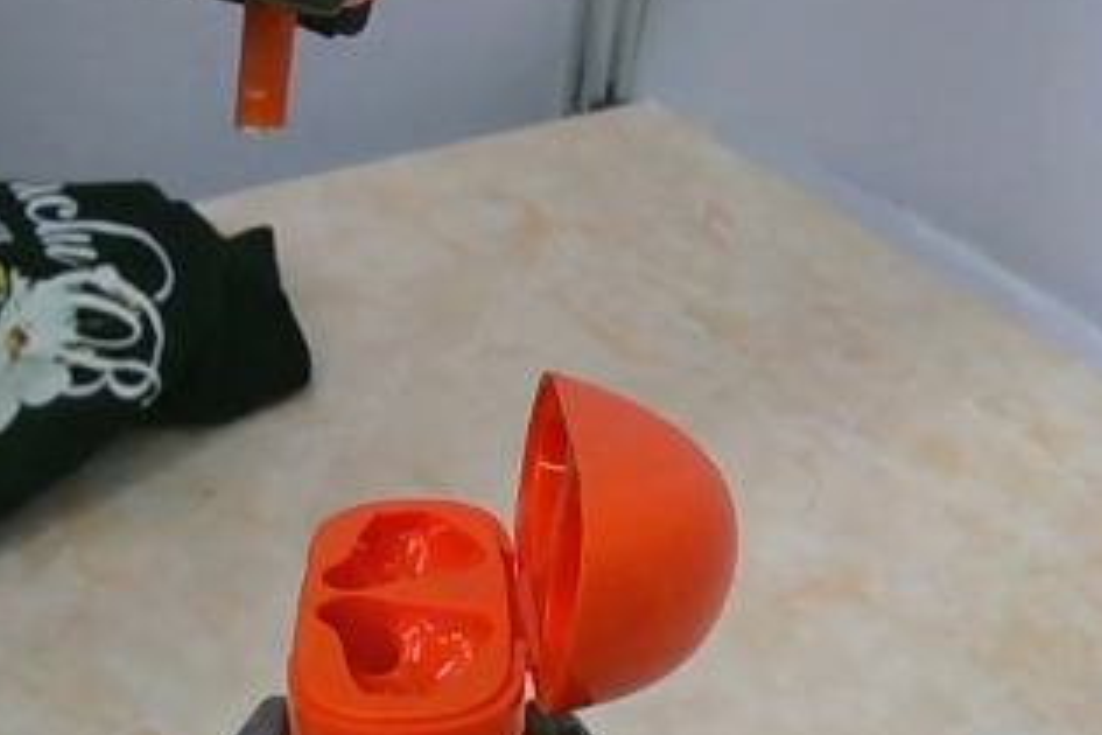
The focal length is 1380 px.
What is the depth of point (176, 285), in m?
0.52
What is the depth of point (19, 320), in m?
0.50
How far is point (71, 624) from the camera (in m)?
0.45
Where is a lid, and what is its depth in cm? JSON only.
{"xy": [627, 544], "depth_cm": 11.2}
